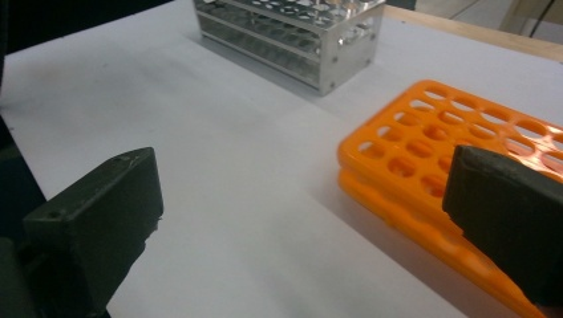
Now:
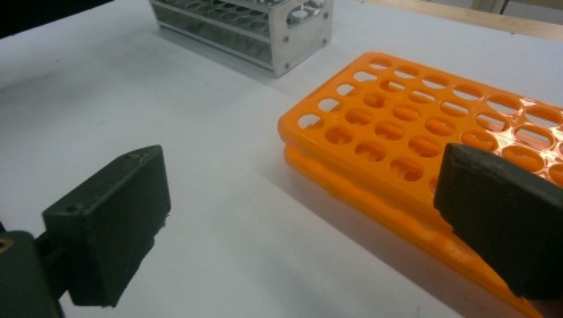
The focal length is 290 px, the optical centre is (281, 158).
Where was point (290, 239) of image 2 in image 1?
[344, 265]
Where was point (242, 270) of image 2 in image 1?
[297, 294]
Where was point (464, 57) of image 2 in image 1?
[511, 86]
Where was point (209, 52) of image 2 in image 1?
[252, 65]
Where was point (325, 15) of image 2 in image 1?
[372, 36]
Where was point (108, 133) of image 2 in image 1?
[157, 141]
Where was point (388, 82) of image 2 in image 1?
[445, 113]
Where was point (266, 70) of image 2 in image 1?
[310, 88]
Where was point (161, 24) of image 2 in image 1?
[204, 34]
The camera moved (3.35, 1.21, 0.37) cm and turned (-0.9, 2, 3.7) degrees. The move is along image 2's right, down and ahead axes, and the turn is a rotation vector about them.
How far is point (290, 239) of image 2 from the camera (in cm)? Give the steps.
Match in image 1: (344, 265)
Lens distortion: small
Without the rotation = (344, 265) rotated by (0.9, -2, -3.7) degrees = (340, 255)
Disparity in x = 340 − 290 = 50 px
Pixels from centre = 340 − 281 = 59 px
Depth = (focal length × move right − pixels from centre × move ahead) ÷ disparity = (290 × 3.35 − 59 × 0.37) ÷ 50 = (971.5 − 21.83) ÷ 50 = 949.67 ÷ 50 = 19.0 cm
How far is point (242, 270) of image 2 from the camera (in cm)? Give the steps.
Match in image 1: (297, 294)
Lens distortion: small
Without the rotation = (297, 294) rotated by (0.9, -2, -3.7) degrees = (295, 287)
Disparity in x = 295 − 242 = 53 px
Pixels from centre = 295 − 281 = 14 px
Depth = (focal length × move right − pixels from centre × move ahead) ÷ disparity = (290 × 3.35 − 14 × 0.37) ÷ 53 = (971.5 − 5.18) ÷ 53 = 966.32 ÷ 53 = 18.2 cm
